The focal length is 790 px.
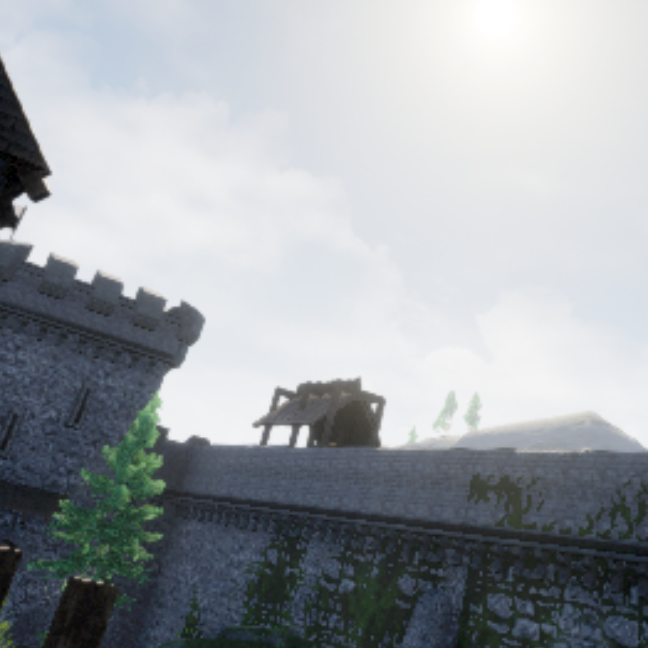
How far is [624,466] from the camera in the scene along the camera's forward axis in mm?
24467

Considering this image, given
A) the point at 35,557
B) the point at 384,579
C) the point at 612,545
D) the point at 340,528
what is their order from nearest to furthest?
1. the point at 612,545
2. the point at 384,579
3. the point at 340,528
4. the point at 35,557

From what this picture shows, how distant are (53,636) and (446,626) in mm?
24018

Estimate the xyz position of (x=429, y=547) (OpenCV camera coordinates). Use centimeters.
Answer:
(424, 796, 3170)

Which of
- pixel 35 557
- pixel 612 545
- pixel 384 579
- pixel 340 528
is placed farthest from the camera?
pixel 35 557

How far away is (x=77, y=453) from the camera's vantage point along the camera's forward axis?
45792 millimetres

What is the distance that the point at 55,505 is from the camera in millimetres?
44815

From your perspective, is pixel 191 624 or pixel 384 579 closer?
pixel 384 579

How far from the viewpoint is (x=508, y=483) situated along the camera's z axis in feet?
93.4

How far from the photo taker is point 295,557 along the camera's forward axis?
1537 inches

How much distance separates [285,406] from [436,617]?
18.4 metres

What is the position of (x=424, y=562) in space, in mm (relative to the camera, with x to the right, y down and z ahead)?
(4051, 8446, 31682)

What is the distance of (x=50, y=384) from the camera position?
45.3 m

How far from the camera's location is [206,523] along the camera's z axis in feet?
155

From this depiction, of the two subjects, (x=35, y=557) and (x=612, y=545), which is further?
(x=35, y=557)

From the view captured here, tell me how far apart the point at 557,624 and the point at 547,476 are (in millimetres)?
4216

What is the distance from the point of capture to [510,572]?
27.9 meters

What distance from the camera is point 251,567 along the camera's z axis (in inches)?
1652

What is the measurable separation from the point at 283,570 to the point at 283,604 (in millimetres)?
1467

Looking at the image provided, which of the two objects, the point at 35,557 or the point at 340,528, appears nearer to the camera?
the point at 340,528

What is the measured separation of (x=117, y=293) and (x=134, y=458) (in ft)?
33.6

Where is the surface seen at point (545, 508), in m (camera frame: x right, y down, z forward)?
(7.39, 5.76, 26.72)

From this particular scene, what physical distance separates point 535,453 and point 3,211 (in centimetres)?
1967
